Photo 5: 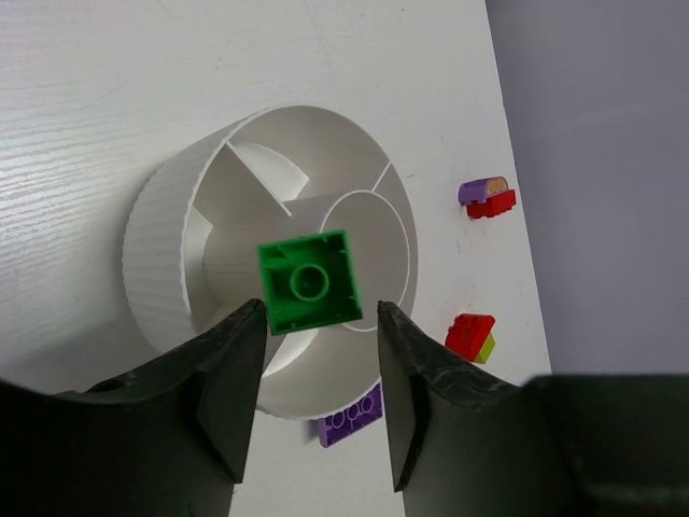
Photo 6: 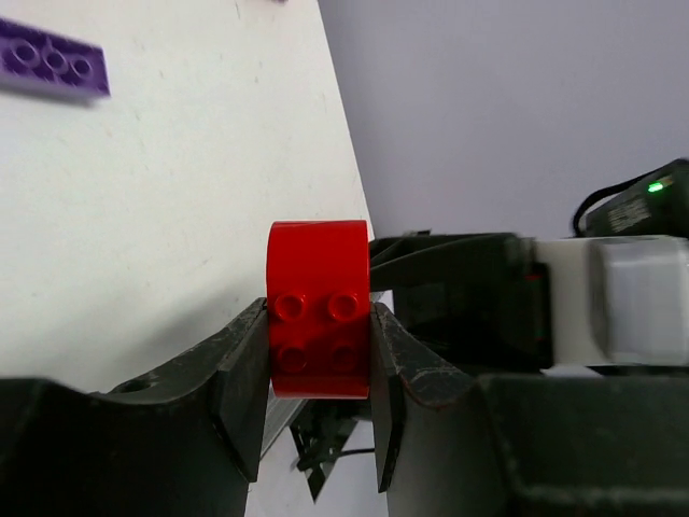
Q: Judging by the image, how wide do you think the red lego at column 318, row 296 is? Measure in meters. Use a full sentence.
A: The real width of the red lego at column 318, row 296 is roughly 0.031 m.
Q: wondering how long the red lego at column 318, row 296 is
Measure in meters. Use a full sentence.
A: The longest measurement of the red lego at column 318, row 296 is around 0.059 m.
